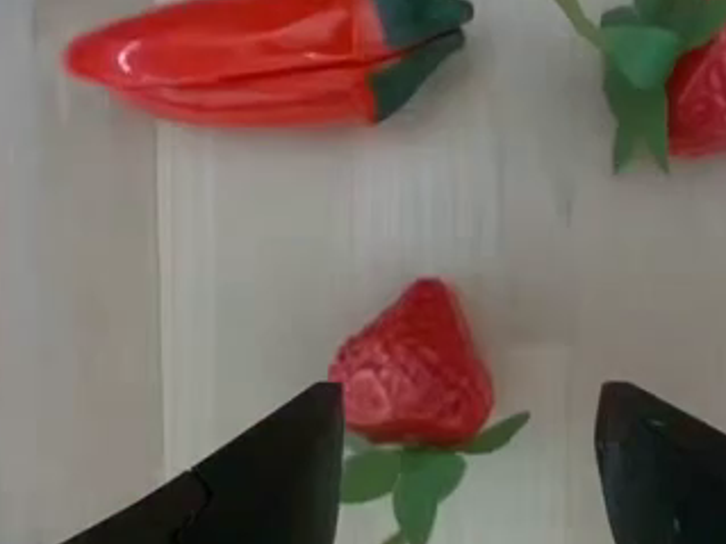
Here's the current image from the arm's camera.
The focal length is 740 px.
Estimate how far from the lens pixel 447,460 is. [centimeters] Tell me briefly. Depth: 13.2 cm.
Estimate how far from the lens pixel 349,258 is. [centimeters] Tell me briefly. Depth: 16.0 cm.
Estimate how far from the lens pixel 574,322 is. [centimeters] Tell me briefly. Depth: 14.9 cm.
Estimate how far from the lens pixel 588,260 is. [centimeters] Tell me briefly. Depth: 14.8 cm.
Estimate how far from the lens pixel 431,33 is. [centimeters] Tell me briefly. Depth: 13.3 cm.
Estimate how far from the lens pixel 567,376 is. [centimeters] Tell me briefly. Depth: 15.0 cm.
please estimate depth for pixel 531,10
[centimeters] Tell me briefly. About 14.9 cm.
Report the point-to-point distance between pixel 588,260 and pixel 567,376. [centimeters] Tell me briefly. approx 2.4 cm
